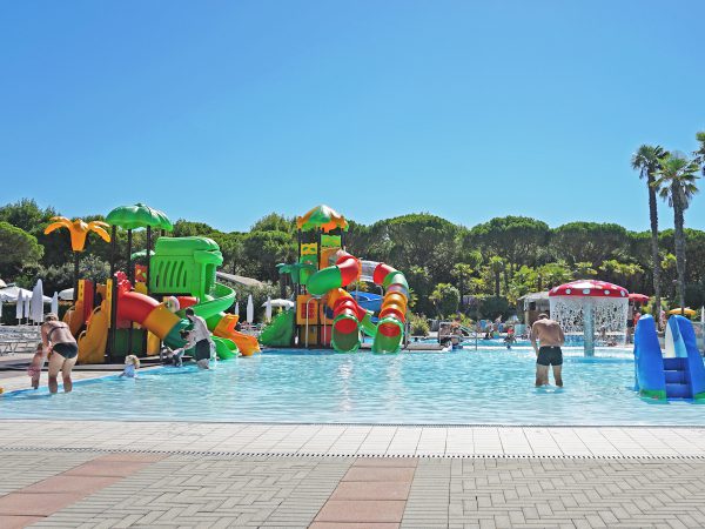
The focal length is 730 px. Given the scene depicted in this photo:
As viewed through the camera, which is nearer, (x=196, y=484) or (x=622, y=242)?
(x=196, y=484)

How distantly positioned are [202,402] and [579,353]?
58.5 ft

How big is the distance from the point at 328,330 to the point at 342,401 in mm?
13721

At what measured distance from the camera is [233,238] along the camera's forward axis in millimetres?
65625

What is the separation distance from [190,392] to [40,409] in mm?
2818

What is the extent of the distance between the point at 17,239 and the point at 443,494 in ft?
143

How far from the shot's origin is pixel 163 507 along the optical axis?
4.67 metres

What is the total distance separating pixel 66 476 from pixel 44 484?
0.95 feet

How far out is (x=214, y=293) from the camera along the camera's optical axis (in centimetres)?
2211

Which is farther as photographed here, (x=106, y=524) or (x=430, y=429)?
(x=430, y=429)

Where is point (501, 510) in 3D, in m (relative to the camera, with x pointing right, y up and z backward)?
(0.93, -1.54, -4.54)

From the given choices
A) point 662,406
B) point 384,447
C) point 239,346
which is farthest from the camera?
point 239,346

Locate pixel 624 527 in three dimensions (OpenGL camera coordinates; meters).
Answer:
(1.56, -1.50, -4.15)

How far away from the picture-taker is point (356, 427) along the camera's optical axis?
313 inches

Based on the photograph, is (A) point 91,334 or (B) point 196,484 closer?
(B) point 196,484

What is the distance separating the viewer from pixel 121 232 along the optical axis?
2063 inches

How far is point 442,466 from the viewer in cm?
589

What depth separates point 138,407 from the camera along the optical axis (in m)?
10.2

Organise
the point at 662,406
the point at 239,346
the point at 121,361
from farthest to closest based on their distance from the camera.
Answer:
the point at 239,346, the point at 121,361, the point at 662,406

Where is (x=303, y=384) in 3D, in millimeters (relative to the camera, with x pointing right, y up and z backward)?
(-916, -2262, -13625)

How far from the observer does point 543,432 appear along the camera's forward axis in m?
7.54

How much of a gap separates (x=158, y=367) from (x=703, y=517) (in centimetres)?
1384

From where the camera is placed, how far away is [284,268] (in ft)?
84.4
